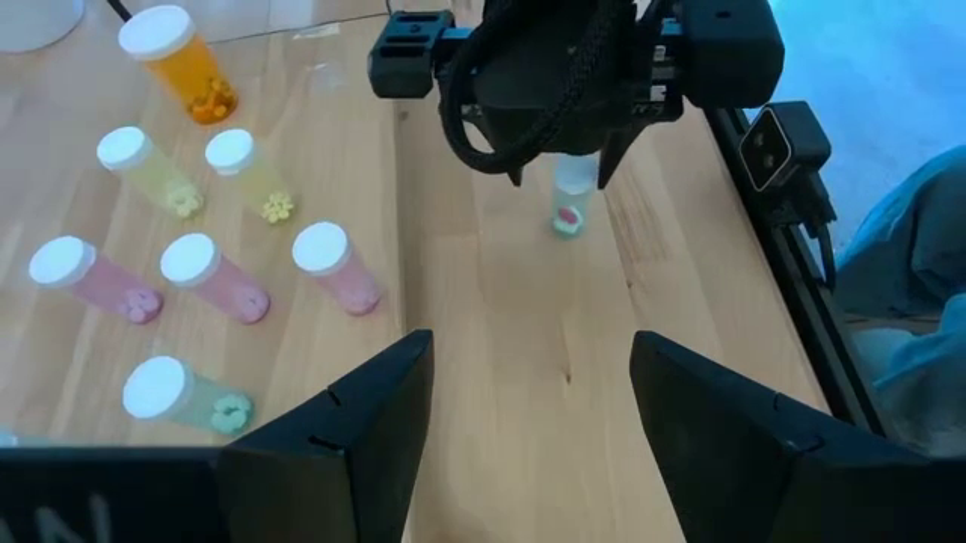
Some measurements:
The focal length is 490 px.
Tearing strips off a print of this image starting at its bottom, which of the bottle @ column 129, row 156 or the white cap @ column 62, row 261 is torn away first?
the white cap
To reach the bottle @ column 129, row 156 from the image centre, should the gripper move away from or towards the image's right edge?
away from
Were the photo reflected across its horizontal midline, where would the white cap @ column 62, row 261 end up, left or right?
left
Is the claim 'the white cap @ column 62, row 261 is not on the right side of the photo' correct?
yes
